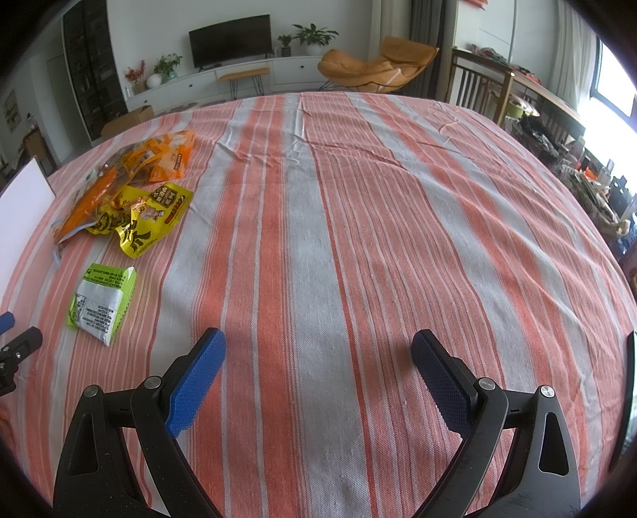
Input: What's farther from the viewpoint: the spot at pixel (369, 305) or the spot at pixel (270, 367)?
Output: spot at pixel (369, 305)
Input: How far is the spot at pixel (470, 289) from where the picture was taken (centimetres)? Round it. Leave out the unit.
Output: 16
Input: How far back from the spot at pixel (389, 449) is the spot at pixel (353, 266) along the optical axis (centimetres)? Round it. Leave out the unit.
Output: 7
Input: Which one is farther, camera-wise: the spot at pixel (230, 450) or the spot at pixel (515, 236)?
Output: spot at pixel (515, 236)
Input: Can you estimate how far the spot at pixel (270, 367) is from the spot at pixel (470, 289) (centimetres)? Round it. Leave out the unit.
Output: 15
